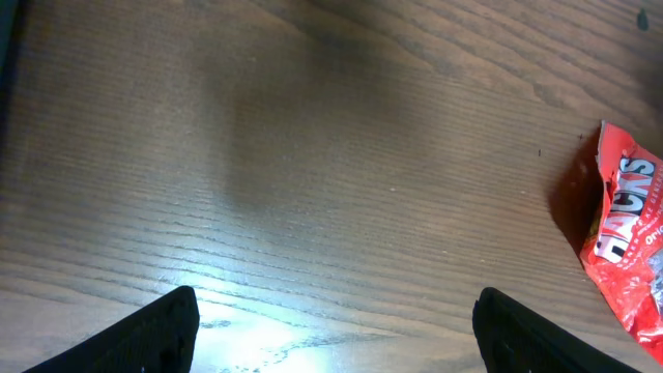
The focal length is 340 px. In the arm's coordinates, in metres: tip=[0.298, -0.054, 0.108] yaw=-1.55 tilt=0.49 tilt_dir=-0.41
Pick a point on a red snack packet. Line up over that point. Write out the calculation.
Red snack packet: pixel (620, 255)
Going straight down, the gripper lands at: (290, 237)
Gap right in the image ≈ 0.227 m
Gap up in the image ≈ -0.014 m
Image right, in the arm's axes = (cos(yaw), sin(yaw)) = (cos(-1.55), sin(-1.55)) = (0.021, -1.000)
Image up, in the arm's axes = (-sin(yaw), cos(yaw)) = (1.000, 0.021)
Move = gap right * image right + gap up * image up = 0.227 * (0.021, -1.000) + (-0.014) * (1.000, 0.021) = (-0.009, -0.227) m
Goal = tip + move = (0.298, -0.054) + (-0.009, -0.227) = (0.289, -0.281) m
Distance to move = sqrt((-0.009)^2 + (-0.227)^2) = 0.227 m
Lined up before moving (within 0.02 m)? 0.227 >= 0.02, so no
